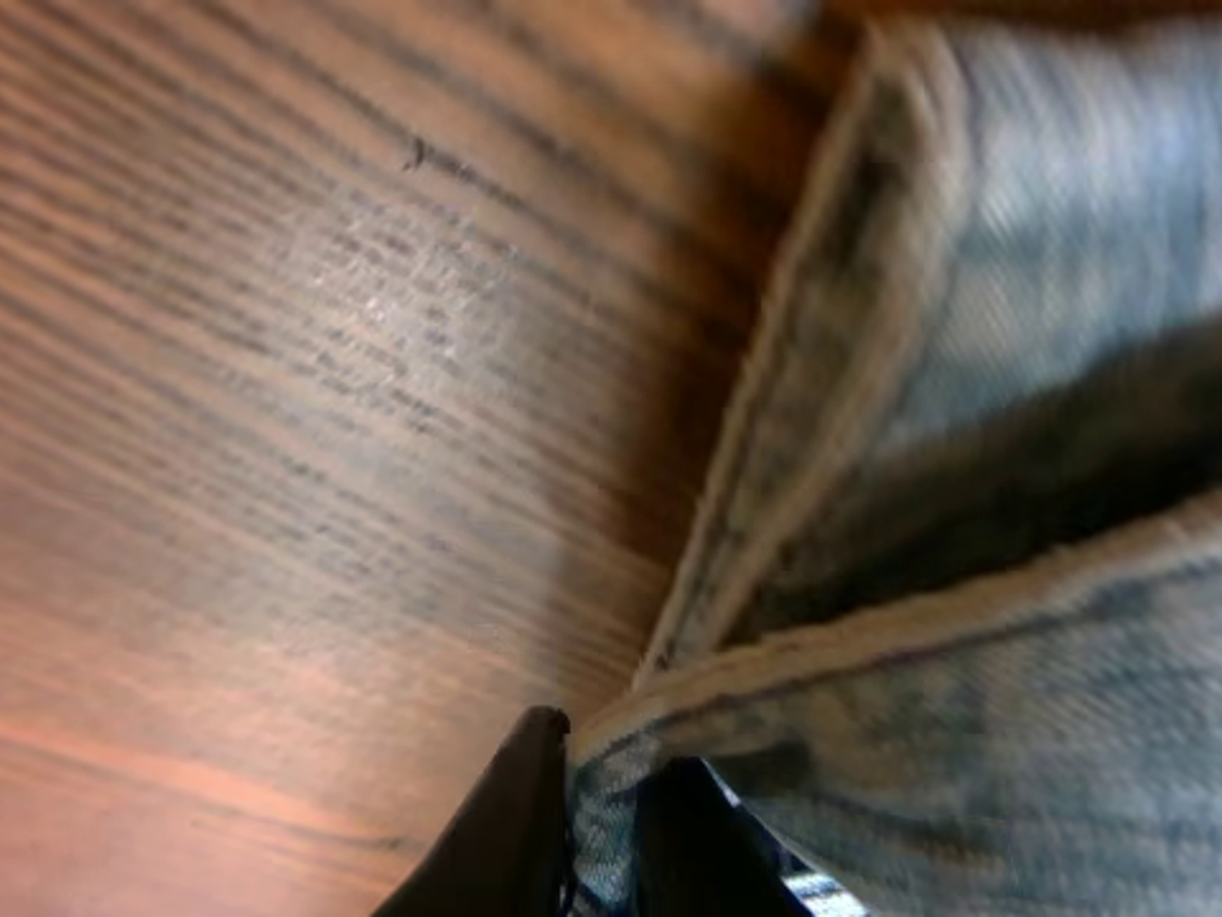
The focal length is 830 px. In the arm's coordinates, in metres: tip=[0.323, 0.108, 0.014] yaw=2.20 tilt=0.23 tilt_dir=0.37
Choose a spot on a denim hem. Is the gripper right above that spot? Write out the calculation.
Denim hem: at (981, 599)
Spot straight below the gripper: (606, 595)
Offset right in the image: about 0.044 m
Offset up in the image: about 0.015 m
Image right, in the arm's axes = (cos(yaw), sin(yaw)) = (cos(2.20), sin(2.20)) = (-0.589, 0.808)
Image up, in the arm's axes = (-sin(yaw), cos(yaw)) = (-0.808, -0.589)
Move = offset right * image right + offset up * image up = 0.044 * (-0.589, 0.808) + 0.015 * (-0.808, -0.589) = (-0.038, 0.027) m
Target = tip + move = (0.323, 0.108) + (-0.038, 0.027) = (0.285, 0.135) m
Distance to move = sqrt((-0.038)^2 + 0.027^2) = 0.047 m
Lined up (within 0.02 m)? 0.047 >= 0.02, so no
